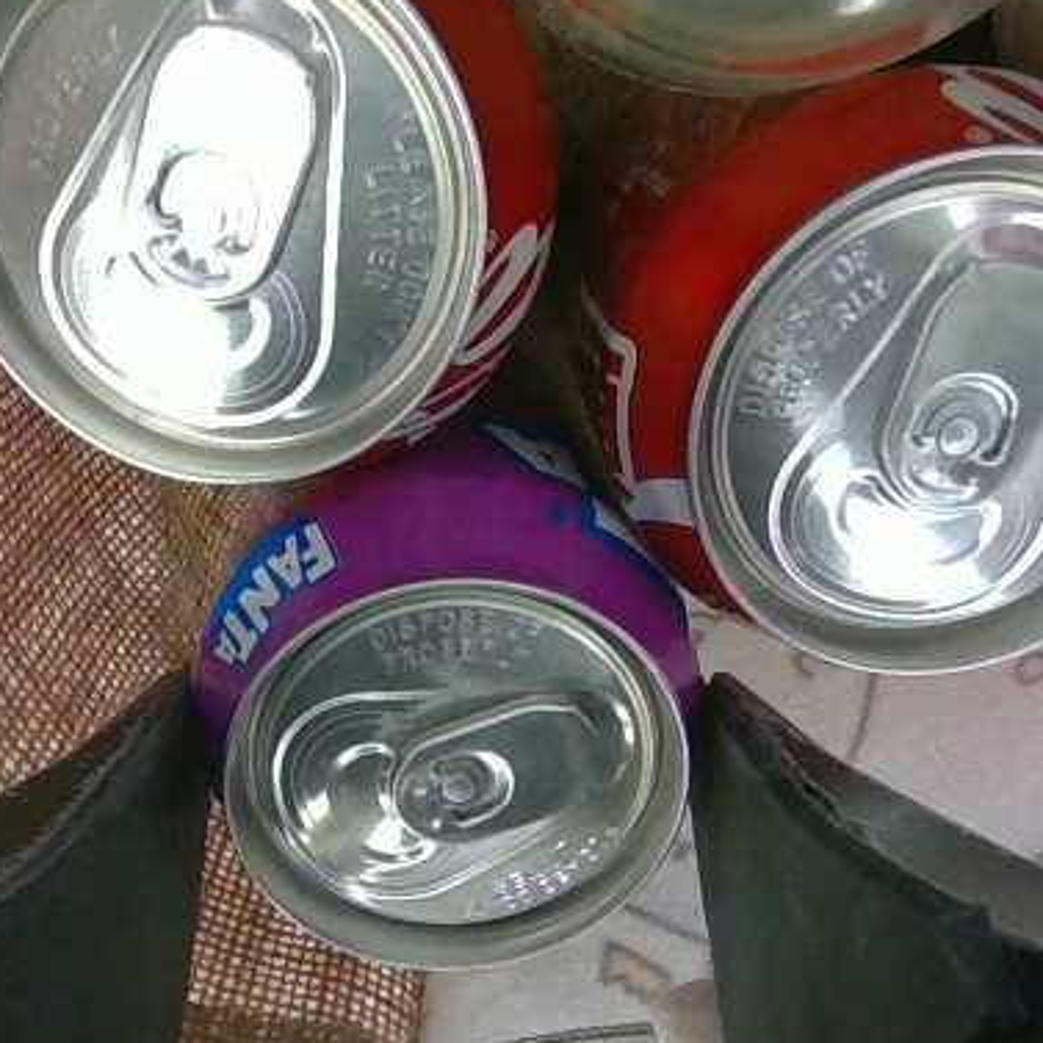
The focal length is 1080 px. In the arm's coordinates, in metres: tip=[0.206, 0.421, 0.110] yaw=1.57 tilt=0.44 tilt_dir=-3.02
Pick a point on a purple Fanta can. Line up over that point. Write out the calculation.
Purple Fanta can: at (455, 778)
Going straight down, the gripper lands at: (456, 709)
Gap right in the picture ≈ 0.002 m
Gap up in the picture ≈ 0.009 m, ignoring height (the point only appears below the landing spot because of the viewpoint)
Picture right, in the arm's axes = (cos(yaw), sin(yaw)) = (cos(1.57), sin(1.57)) = (0.001, 1.000)
Picture up, in the arm's axes = (-sin(yaw), cos(yaw)) = (-1.000, 0.001)
Move = gap right × picture right + gap up × picture up = 0.002 × (0.001, 1.000) + 0.009 × (-1.000, 0.001) = (-0.009, 0.002) m
Goal = tip + move = (0.206, 0.421) + (-0.009, 0.002) = (0.197, 0.423) m
Distance to move = √((-0.009)² + 0.002²) = 0.009 m
Lined up already (within 0.02 m)? 0.009 < 0.02, so yes
